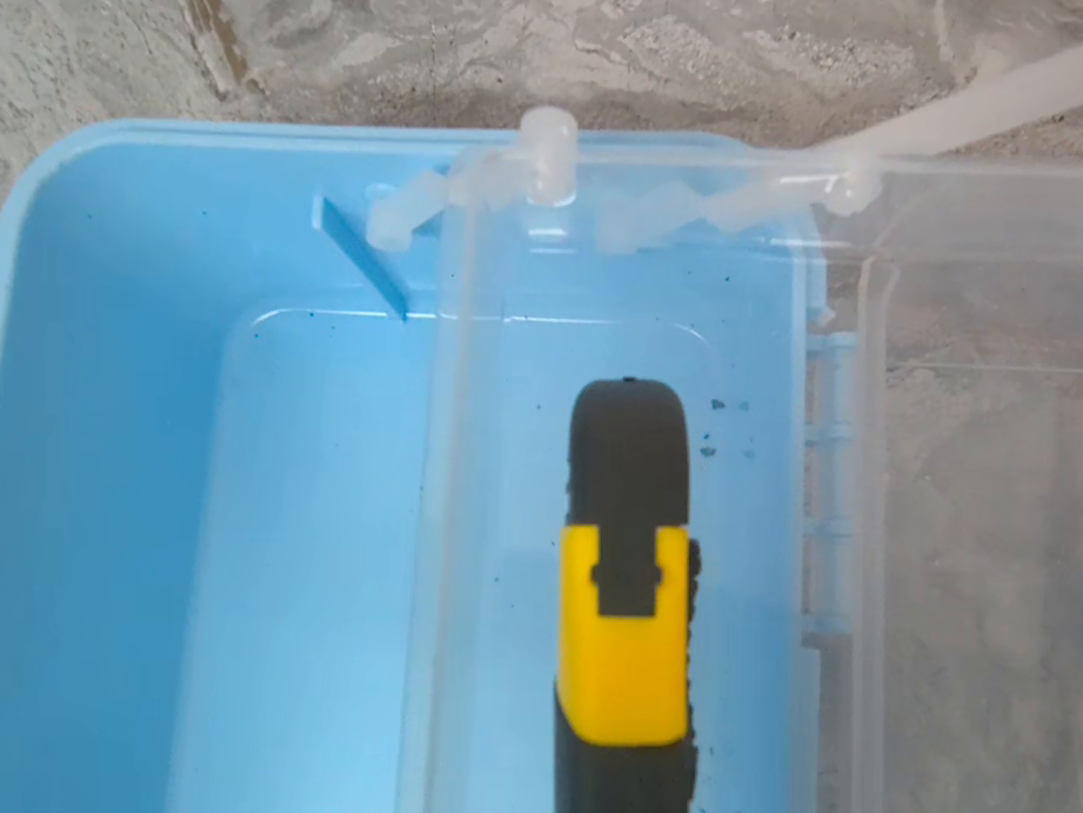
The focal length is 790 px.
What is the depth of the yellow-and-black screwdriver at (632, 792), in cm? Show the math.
Actual size ≈ 1.4 cm
Edges: (556, 791), (691, 793)
Apparent size = √((691 - 556)² + (793 - 791)²) = 135 px
Depth = focal length × actual size / apparent size = 790 × 1.4 / 135 = 8.2 cm
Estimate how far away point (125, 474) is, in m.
0.177
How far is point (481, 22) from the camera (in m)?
0.231
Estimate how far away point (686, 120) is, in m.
0.222
